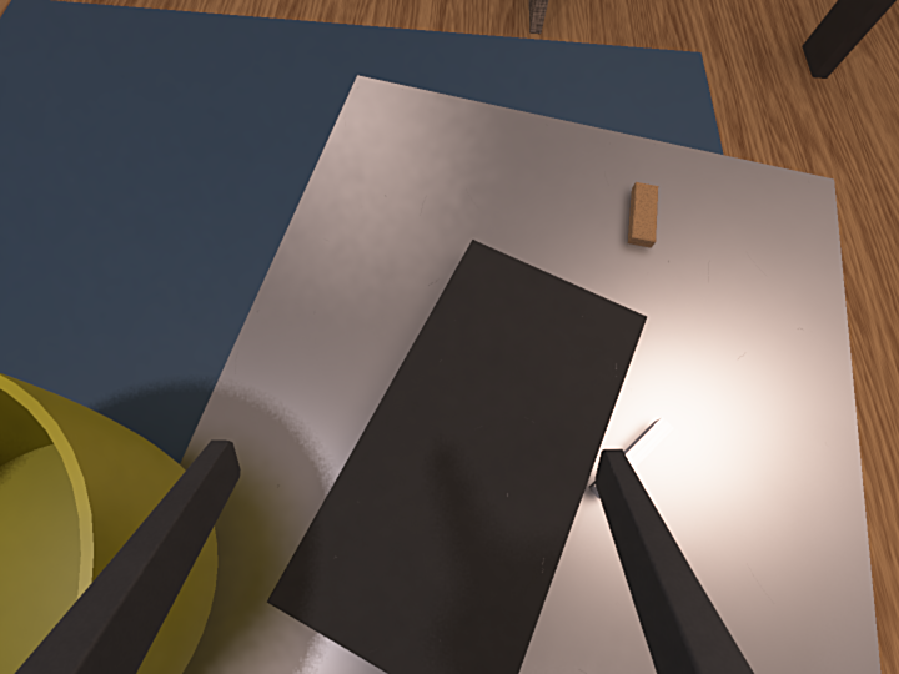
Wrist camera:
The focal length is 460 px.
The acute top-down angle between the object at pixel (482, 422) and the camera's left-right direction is 64°.
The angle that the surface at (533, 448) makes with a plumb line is 90°.
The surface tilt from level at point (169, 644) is 85°.
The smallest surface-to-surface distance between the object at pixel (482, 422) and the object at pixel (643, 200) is 0.065 m.
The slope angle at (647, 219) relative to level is 0°.
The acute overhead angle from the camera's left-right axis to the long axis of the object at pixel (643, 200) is 78°.
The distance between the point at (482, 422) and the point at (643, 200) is 0.220 m.
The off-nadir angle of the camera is 22°.
